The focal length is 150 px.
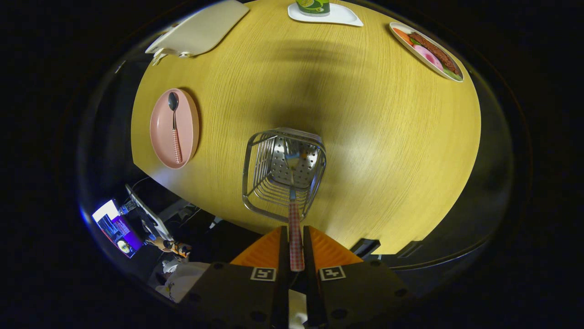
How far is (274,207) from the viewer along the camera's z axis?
28.7cm

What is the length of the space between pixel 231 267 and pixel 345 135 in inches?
8.48

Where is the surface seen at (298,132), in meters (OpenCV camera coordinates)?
(0.003, -0.060, 0.197)

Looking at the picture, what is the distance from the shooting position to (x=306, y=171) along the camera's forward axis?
0.23 metres

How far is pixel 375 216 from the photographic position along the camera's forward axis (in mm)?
244

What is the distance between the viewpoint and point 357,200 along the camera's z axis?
0.24m

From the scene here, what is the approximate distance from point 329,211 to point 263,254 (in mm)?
191

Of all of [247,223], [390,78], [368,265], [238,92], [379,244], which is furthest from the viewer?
[247,223]

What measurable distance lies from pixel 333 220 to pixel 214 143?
286 millimetres

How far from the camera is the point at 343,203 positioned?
24.6 cm

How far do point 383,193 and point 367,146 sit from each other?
0.10 meters

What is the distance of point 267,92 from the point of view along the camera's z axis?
0.20m

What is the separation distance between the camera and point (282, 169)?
234 mm

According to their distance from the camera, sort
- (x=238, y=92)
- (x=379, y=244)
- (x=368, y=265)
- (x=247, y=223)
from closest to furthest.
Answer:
(x=368, y=265) → (x=238, y=92) → (x=379, y=244) → (x=247, y=223)

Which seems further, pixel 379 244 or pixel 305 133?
pixel 379 244

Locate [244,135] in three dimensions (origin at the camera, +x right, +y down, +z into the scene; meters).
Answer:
(-0.087, -0.068, 0.238)

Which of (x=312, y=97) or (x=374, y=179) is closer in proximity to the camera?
(x=312, y=97)

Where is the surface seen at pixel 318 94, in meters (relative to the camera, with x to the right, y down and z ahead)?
(0.033, -0.126, 0.188)

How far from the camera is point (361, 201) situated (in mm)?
237

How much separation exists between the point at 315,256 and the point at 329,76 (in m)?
0.24

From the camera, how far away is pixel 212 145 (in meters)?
0.26

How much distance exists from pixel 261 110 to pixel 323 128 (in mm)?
103
